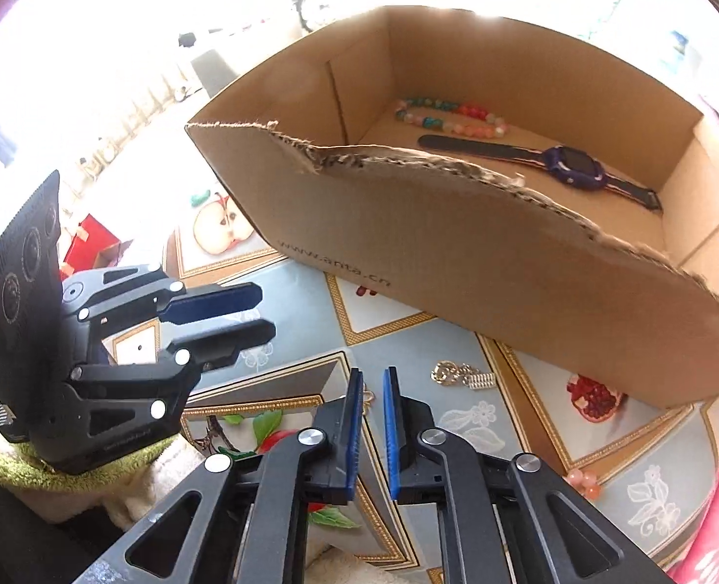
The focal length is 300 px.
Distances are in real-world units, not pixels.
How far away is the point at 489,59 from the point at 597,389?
22.8 centimetres

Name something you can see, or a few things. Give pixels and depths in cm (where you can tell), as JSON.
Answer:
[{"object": "beaded bracelet", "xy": [448, 114]}, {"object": "cardboard box", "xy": [465, 258]}, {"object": "purple wristwatch", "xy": [576, 168], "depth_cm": 16.5}]

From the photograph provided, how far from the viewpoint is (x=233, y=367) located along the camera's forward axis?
0.517 feet

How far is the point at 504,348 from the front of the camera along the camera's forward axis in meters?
0.141

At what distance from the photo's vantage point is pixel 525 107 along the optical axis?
17.7cm

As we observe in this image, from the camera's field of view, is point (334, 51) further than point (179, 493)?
Yes

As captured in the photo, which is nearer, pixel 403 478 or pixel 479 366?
pixel 403 478

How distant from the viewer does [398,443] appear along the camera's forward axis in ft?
0.252

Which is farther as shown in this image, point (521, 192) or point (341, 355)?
point (341, 355)

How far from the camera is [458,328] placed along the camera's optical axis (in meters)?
0.150

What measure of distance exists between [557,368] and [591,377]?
2.1 cm

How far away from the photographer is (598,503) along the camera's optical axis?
0.294 ft

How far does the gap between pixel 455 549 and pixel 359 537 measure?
0.322 ft

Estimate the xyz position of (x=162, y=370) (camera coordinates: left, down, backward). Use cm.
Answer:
(8.6, 3.2, -10.8)

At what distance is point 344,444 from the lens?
80 mm

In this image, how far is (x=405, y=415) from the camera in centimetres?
9.0

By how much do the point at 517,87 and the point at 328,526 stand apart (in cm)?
30.2

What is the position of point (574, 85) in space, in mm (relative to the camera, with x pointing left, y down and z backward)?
(-146, -149, -133)
